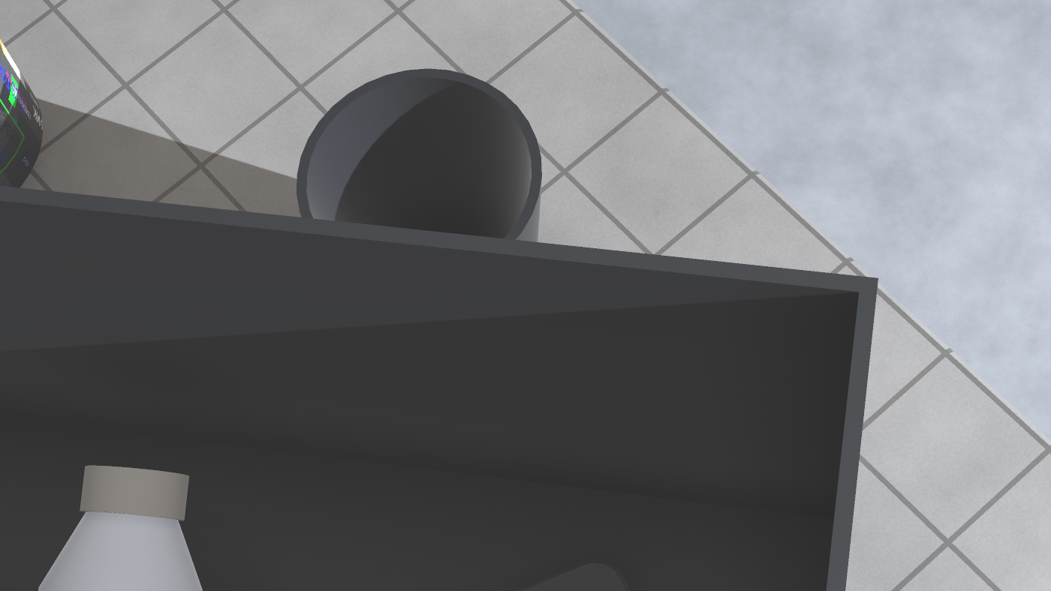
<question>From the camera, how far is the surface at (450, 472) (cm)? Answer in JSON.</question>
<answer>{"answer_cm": 66}</answer>
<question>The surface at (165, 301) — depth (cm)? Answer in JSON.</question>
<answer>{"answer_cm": 57}</answer>
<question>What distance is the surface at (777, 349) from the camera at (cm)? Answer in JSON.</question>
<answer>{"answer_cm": 53}</answer>
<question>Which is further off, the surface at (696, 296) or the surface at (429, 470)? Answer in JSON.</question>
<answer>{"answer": "surface at (429, 470)"}</answer>
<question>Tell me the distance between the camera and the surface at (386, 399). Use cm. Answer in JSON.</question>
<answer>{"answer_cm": 61}</answer>
